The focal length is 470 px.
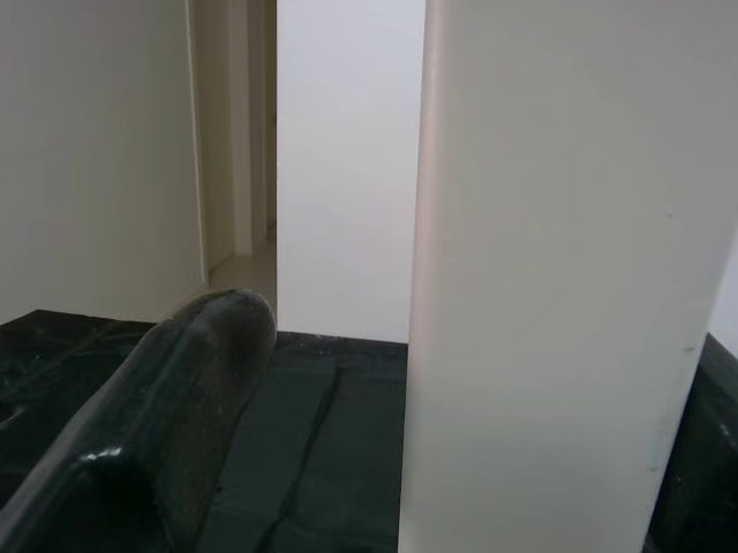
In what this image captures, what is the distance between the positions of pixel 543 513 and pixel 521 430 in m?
0.015

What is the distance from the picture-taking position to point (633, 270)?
60 mm

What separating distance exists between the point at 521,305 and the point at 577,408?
1.7 cm

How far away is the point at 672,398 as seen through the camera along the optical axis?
0.063 m

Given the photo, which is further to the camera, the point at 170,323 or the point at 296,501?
the point at 296,501

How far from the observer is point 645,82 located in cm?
5.6

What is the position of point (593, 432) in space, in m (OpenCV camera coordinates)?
(0.031, 0.023, 0.066)

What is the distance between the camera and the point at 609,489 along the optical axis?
6.8 centimetres

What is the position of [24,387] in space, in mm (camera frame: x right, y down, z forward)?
(-371, 121, 487)

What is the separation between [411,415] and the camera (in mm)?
73

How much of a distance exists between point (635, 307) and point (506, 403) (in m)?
0.022

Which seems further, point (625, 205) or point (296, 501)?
point (296, 501)

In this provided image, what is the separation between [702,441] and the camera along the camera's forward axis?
0.061 m

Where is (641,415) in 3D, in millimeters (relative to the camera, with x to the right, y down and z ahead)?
(37, 20, 64)

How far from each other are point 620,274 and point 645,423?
22mm

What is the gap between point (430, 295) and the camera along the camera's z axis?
6.5 centimetres

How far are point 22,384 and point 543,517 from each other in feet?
1.934

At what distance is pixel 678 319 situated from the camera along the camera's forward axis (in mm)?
61

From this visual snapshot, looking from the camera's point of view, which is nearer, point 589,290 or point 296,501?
point 589,290

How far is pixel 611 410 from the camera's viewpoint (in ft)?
0.212
